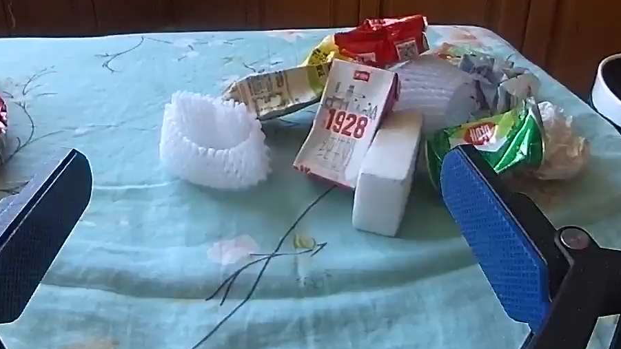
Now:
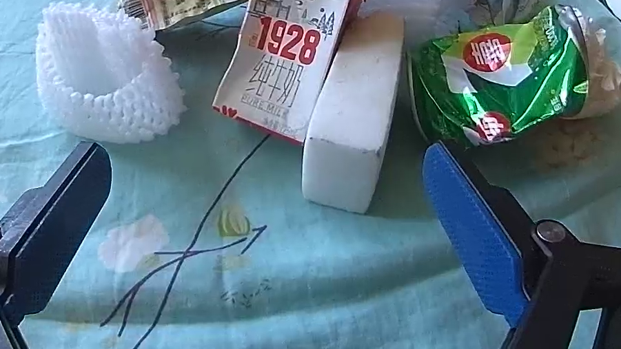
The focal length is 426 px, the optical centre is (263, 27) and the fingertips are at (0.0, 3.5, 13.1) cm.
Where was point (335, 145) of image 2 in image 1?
[378, 178]
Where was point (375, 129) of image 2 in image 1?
[404, 171]
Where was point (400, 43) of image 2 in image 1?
[419, 126]
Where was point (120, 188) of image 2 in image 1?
[221, 219]
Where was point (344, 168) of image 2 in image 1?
[383, 201]
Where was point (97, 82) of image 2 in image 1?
[216, 143]
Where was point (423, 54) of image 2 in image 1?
[436, 137]
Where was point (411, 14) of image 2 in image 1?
[429, 111]
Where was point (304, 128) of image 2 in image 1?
[356, 177]
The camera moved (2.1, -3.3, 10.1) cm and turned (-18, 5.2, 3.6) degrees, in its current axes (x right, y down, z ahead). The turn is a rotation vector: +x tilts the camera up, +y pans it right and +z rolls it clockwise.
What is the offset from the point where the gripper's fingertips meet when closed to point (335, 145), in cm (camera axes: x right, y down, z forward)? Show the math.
Match in image 1: (378, 178)
Lens distortion: too large to triangulate
Depth ≈ 14.3 cm
Right of the camera ≈ 2.5 cm
Down from the camera ≈ 4.1 cm
From the fingertips = (right, down, depth) − fingertips = (2.5, 4.1, 14.3) − (0.0, 3.5, 13.1) = (2.5, 0.6, 1.2) cm
If I closed now, would that point be between the fingertips? maybe
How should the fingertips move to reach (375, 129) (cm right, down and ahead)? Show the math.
Match in image 1: (404, 171)
Lens distortion: too large to triangulate
Depth ≈ 14.4 cm
Right of the camera ≈ 4.0 cm
Down from the camera ≈ 3.6 cm
From the fingertips = (right, down, depth) − fingertips = (4.0, 3.6, 14.4) − (0.0, 3.5, 13.1) = (4.0, 0.1, 1.3) cm
If I closed now, would that point be between the fingertips? maybe
